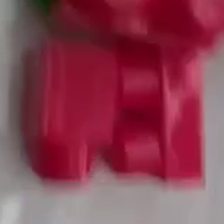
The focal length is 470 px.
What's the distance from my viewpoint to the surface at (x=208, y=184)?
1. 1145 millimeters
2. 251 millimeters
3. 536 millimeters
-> 2
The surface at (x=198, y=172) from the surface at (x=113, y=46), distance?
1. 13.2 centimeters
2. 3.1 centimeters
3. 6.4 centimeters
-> 3
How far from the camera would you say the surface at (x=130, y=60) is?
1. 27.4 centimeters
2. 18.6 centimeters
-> 2
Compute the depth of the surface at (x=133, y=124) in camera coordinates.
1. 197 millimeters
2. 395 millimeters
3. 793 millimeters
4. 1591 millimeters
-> 1
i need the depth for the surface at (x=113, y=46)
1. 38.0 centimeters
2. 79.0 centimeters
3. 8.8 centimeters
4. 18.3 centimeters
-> 4
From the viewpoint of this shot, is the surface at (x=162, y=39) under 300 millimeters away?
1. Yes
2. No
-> 1
